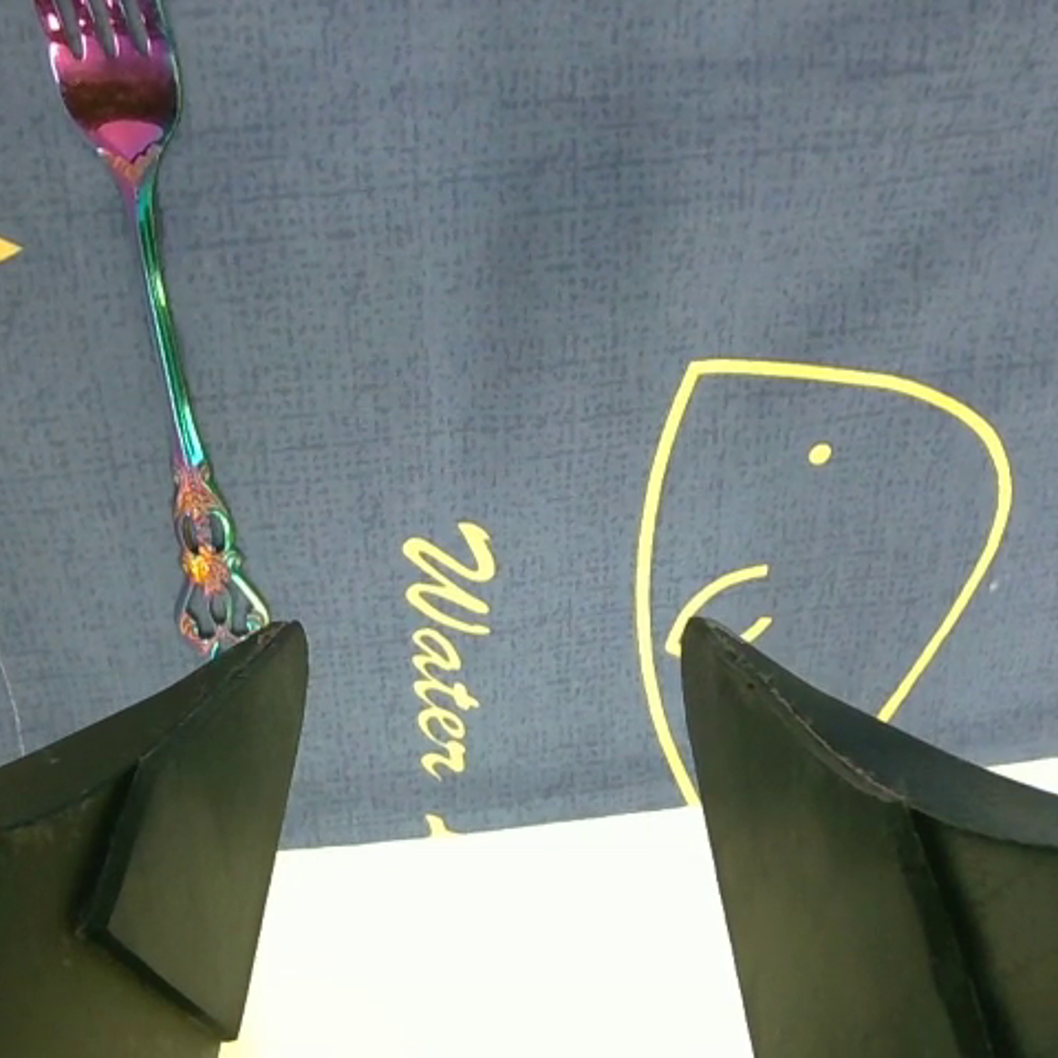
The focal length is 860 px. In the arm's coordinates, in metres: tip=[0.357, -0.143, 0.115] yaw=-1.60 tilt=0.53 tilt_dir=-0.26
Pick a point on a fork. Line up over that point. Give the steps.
Fork: at (117, 78)
Spot straight below the gripper: (449, 482)
Offset right in the picture ≈ -0.071 m
Offset up in the picture ≈ 0.099 m
Picture right, in the arm's axes = (cos(yaw), sin(yaw)) = (cos(-1.60), sin(-1.60)) = (-0.029, -1.000)
Picture up, in the arm's axes = (-sin(yaw), cos(yaw)) = (1.000, -0.029)
Move = offset right × picture right + offset up × picture up = -0.071 × (-0.029, -1.000) + 0.099 × (1.000, -0.029) = (0.101, 0.068) m
Goal = tip + move = (0.357, -0.143) + (0.101, 0.068) = (0.458, -0.075) m
Length of the move = √(0.101² + 0.068²) = 0.122 m
Lined up before the move (within 0.02 m)? 0.122 ≥ 0.02, so no
